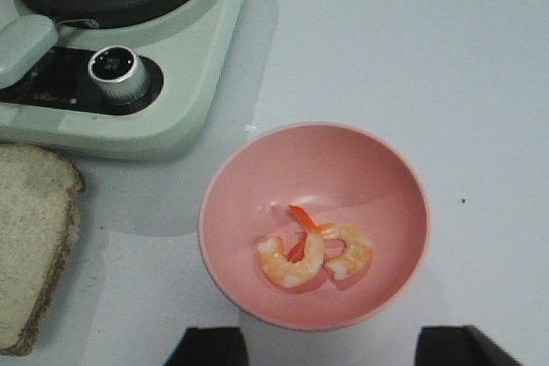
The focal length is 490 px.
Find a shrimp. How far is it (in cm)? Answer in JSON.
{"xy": [288, 274], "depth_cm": 31.5}
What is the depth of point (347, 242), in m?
0.328
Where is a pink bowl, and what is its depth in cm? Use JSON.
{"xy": [330, 168], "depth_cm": 33.3}
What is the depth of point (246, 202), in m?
0.318
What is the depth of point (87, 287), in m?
0.334
